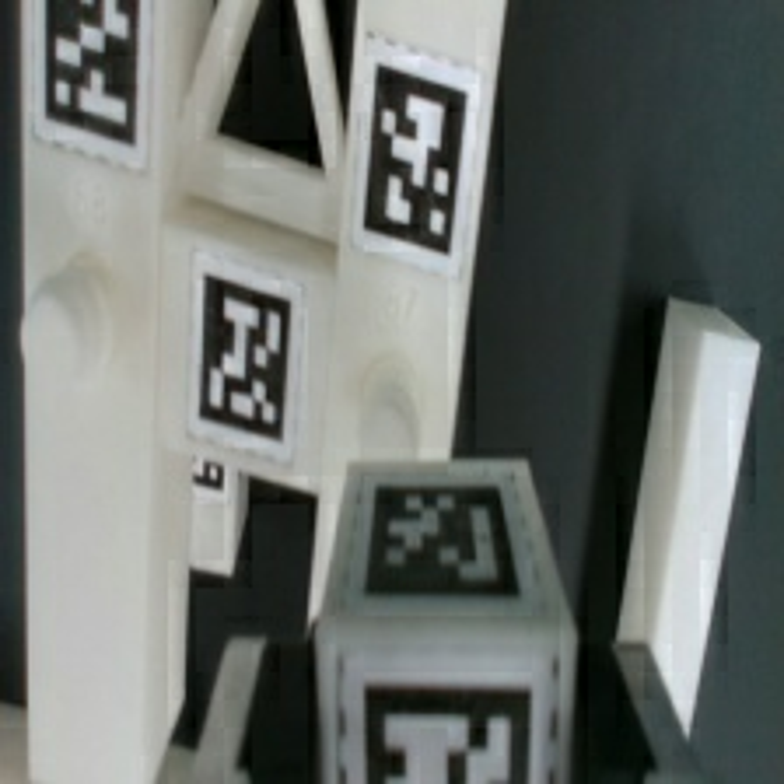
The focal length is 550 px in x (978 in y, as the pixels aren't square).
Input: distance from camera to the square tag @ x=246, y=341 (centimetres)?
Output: 13.0 centimetres
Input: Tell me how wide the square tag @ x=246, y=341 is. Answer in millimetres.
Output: 25 millimetres
